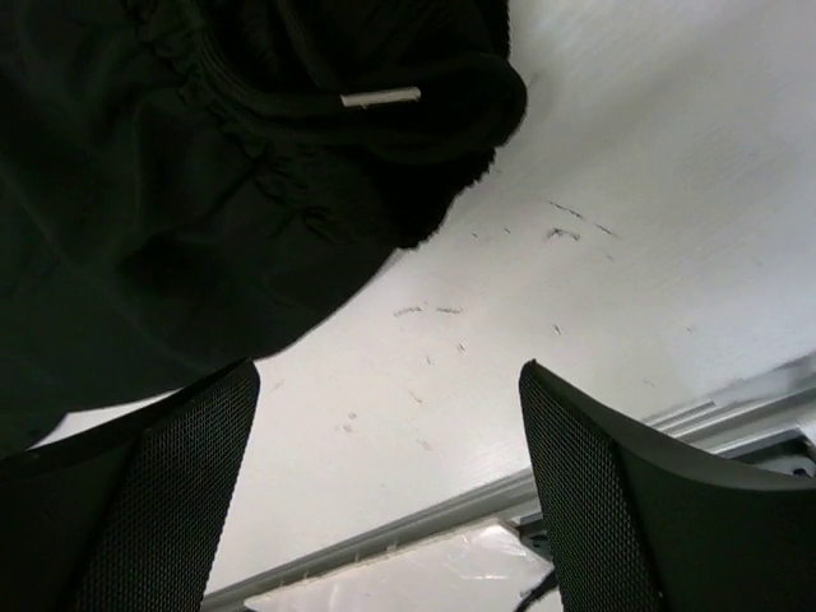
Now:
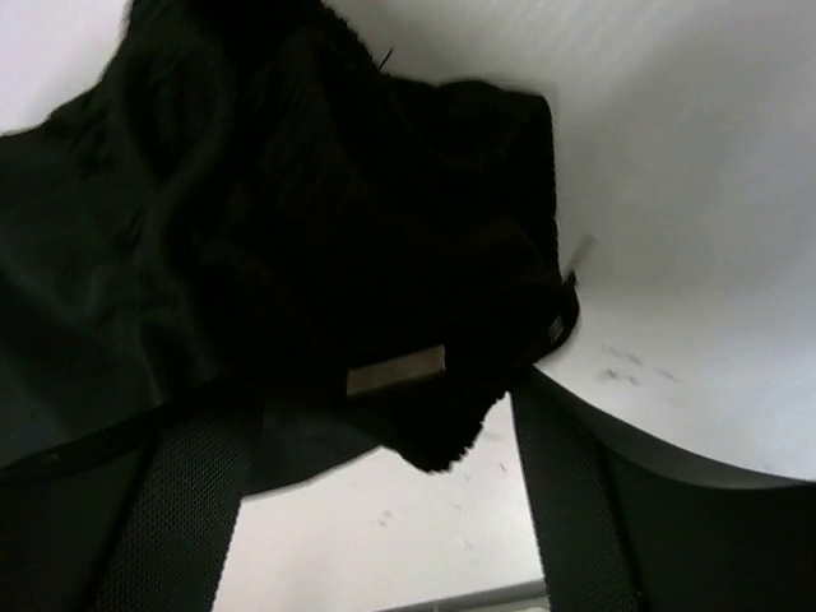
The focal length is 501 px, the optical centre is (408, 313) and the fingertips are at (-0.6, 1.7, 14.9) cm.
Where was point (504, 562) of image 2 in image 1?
[463, 464]
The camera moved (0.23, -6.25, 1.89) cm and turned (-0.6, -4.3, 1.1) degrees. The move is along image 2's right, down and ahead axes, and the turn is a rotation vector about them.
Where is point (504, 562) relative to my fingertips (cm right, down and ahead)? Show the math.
Same point in image 1: (463, 464)
Lens distortion: small
Without the rotation = (463, 464) rotated by (0.6, 4.3, -1.1) degrees = (504, 459)
Disparity in y = 459 - 562 = -103 px
Pixels from centre = 459 - 313 = 146 px
Depth = (focal length · move down - pixels from centre · move ahead) / disparity = (501 · (-6.25) - 146 · 1.89) / (-103) = (-3131.25 - 275.94) / (-103) = -3407.19 / (-103) = 33.1 cm
Right of the camera ≈ 6.4 cm
Down from the camera ≈ 16.6 cm
From the fingertips = (right, down, depth) - fingertips = (6.4, 16.6, 33.1) - (-0.6, 1.7, 14.9) = (7.0, 14.9, 18.2) cm
Between the fingers? no
